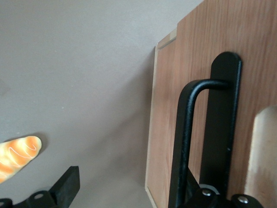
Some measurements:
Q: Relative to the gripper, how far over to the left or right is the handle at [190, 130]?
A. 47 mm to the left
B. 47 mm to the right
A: B
